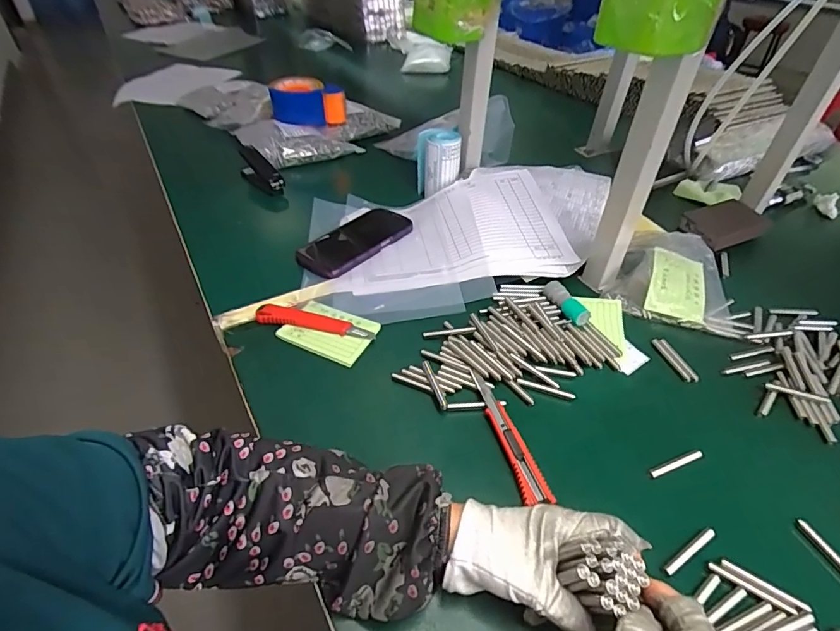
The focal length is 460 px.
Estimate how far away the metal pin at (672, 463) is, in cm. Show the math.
Opposite edges: (649, 475), (702, 451)
Real span ≈ 5.2 cm
Span in pixels = √((702 − 649)² + (475 − 451)²) = 58 px
Distance from the camera = focal length × real span / span in pixels = 460 × 5.2 / 58 = 41.2 cm
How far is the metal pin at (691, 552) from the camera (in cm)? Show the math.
Opposite edges: (665, 573), (713, 529)
Real span ≈ 5.0 cm
Span in pixels = √((713 − 665)² + (573 − 529)²) = 65 px
Distance from the camera = focal length × real span / span in pixels = 460 × 5.0 / 65 = 35.4 cm
